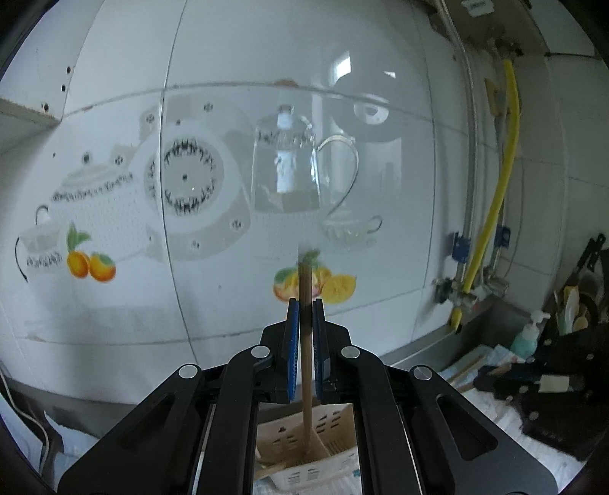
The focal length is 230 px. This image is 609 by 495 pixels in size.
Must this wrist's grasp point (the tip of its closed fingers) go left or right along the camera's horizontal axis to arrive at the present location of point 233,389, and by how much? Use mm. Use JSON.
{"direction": "left", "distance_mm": 22}

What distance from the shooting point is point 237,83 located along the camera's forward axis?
0.170 metres

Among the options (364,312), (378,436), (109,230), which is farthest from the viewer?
(364,312)

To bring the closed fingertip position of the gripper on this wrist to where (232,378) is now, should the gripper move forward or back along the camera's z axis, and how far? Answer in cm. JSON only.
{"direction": "back", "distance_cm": 6.6}

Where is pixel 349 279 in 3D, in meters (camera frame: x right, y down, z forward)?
(0.050, 0.039, 0.268)

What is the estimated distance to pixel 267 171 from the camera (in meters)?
0.203

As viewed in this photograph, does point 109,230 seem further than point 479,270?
No

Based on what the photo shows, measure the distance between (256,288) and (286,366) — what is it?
15.9 centimetres

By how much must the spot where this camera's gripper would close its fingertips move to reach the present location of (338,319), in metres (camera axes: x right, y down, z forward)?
(0.040, 0.056, 0.148)

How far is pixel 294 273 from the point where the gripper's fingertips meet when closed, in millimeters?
110

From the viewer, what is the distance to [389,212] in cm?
26.7

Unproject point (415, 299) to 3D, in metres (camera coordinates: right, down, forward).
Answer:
(0.169, 0.082, 0.328)

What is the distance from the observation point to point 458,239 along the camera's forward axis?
11.91 inches

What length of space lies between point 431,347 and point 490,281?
177mm

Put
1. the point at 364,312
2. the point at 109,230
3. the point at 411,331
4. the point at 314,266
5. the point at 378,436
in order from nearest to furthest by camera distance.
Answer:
the point at 378,436 < the point at 109,230 < the point at 314,266 < the point at 364,312 < the point at 411,331

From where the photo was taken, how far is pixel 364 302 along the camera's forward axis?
0.941ft

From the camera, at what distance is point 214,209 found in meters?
0.195

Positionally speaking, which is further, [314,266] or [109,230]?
[314,266]

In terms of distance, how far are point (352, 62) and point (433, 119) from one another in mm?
145

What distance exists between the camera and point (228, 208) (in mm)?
199

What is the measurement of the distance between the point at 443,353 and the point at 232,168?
0.481 meters

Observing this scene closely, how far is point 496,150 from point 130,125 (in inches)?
23.78

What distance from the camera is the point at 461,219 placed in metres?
0.329

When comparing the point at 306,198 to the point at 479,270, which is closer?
the point at 306,198

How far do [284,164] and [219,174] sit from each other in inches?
2.36

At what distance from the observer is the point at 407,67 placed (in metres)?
0.226

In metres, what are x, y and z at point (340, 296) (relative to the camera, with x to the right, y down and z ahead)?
(0.039, 0.059, 0.269)
